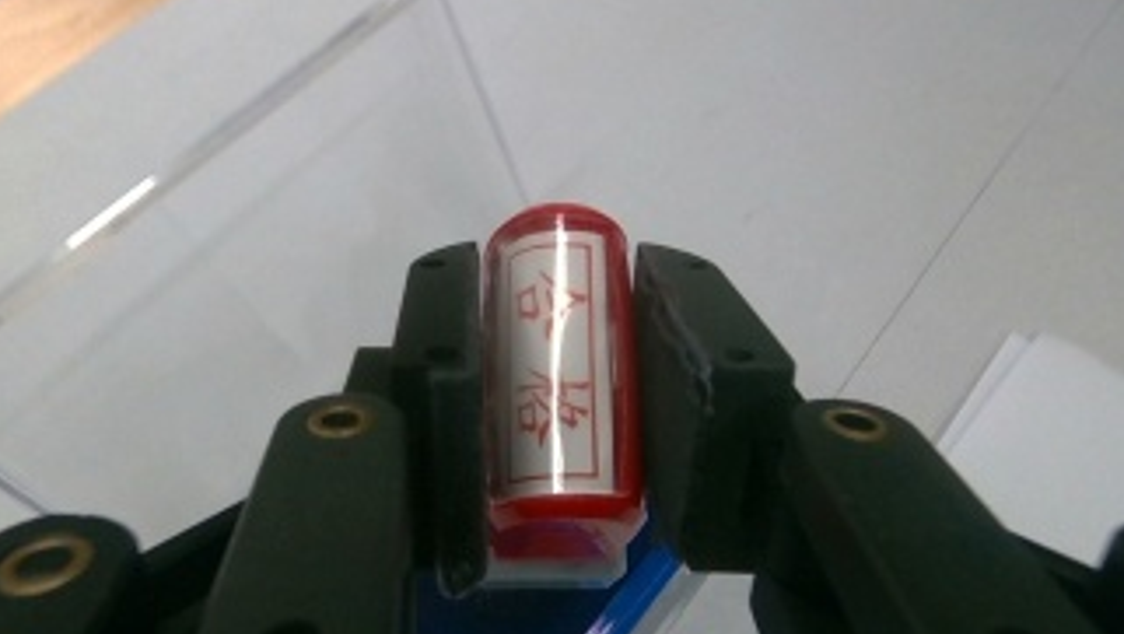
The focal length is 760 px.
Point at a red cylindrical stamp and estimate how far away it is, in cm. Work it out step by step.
Position in the image: (558, 292)
Opposite edges: (551, 204), (569, 578)
Size in the image = sqrt((569 - 551)^2 + (578 - 204)^2) = 374 px
Physical size ≈ 5.4 cm
Depth = focal length * physical size / size in the image = 760 * 5.4 / 374 = 11.0 cm
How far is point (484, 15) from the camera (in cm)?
29.6
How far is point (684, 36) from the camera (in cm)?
28.4
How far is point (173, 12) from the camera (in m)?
0.31
